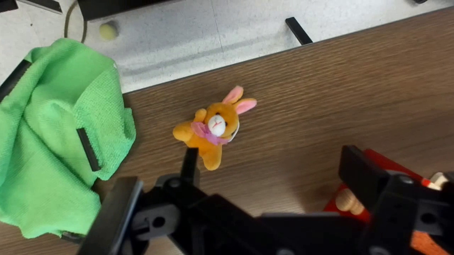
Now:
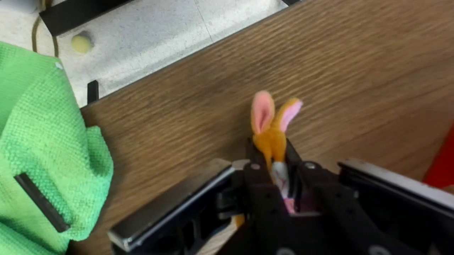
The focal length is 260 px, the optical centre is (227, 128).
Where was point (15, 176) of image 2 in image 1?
[77, 129]
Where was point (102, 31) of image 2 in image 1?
[128, 24]
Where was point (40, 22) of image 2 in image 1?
[76, 5]
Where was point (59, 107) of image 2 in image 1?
[112, 92]
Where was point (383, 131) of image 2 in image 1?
[315, 147]
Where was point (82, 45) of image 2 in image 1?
[108, 33]
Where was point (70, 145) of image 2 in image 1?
[113, 117]
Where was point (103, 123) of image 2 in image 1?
[133, 107]
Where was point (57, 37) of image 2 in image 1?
[88, 21]
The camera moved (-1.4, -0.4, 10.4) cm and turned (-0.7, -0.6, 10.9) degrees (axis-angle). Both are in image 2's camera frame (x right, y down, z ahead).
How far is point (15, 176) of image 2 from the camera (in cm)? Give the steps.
Match in image 1: (77, 129)
Lens distortion: small
Without the rotation = (77, 129) rotated by (0.7, 0.6, -10.9) degrees = (83, 154)
Parallax in x = 83 − 15 = 68 px
Pixels from centre = 83 − 227 = -144 px
Depth = (focal length × move right − pixels from centre × move ahead) ÷ parallax = (260 × (-1.4) − (-144) × 10.4) ÷ 68 = (-364 − (-1497.6)) ÷ 68 = 1133.6 ÷ 68 = 16.7 cm
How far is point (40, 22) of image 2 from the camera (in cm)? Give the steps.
Match in image 1: (76, 5)
Lens distortion: small
Without the rotation = (76, 5) rotated by (0.7, 0.6, -10.9) degrees = (58, 32)
Parallax in x = 58 − 40 = 18 px
Pixels from centre = 58 − 227 = -169 px
Depth = (focal length × move right − pixels from centre × move ahead) ÷ parallax = (260 × (-1.4) − (-169) × 10.4) ÷ 18 = (-364 − (-1757.6)) ÷ 18 = 1393.6 ÷ 18 = 77.4 cm
